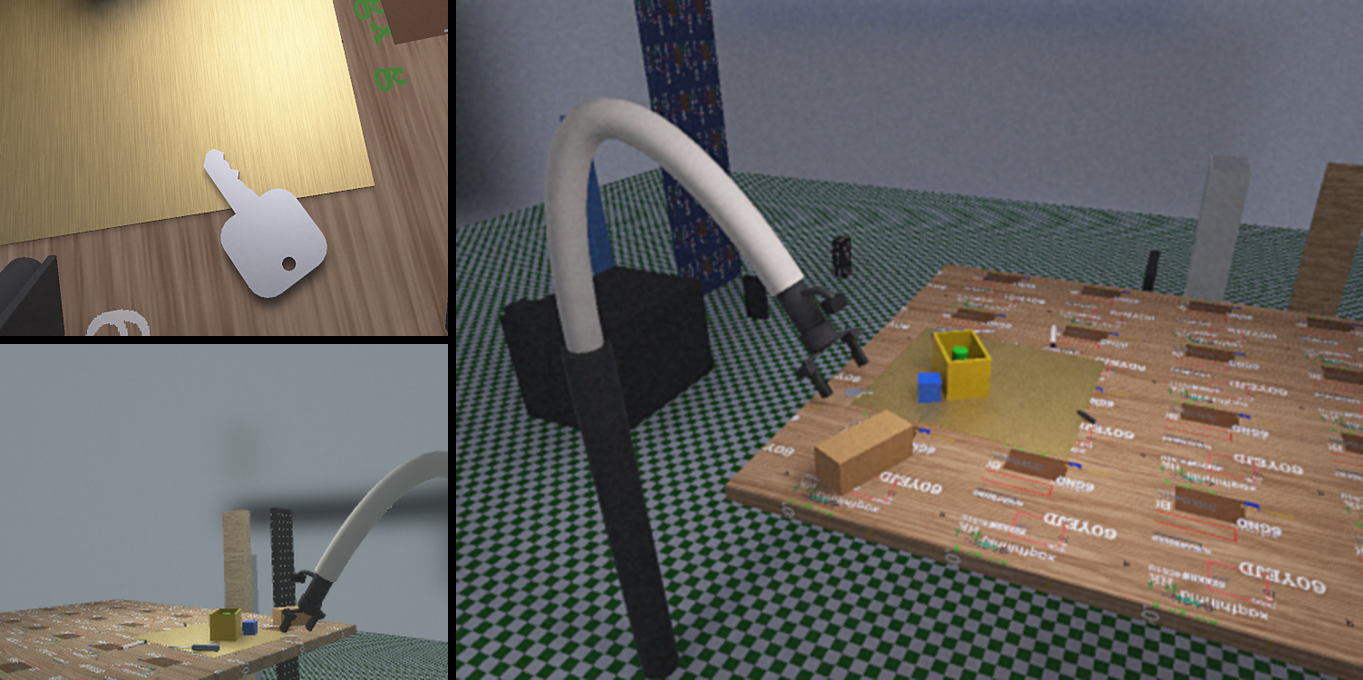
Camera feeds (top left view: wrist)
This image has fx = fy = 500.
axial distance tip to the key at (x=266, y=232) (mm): 25
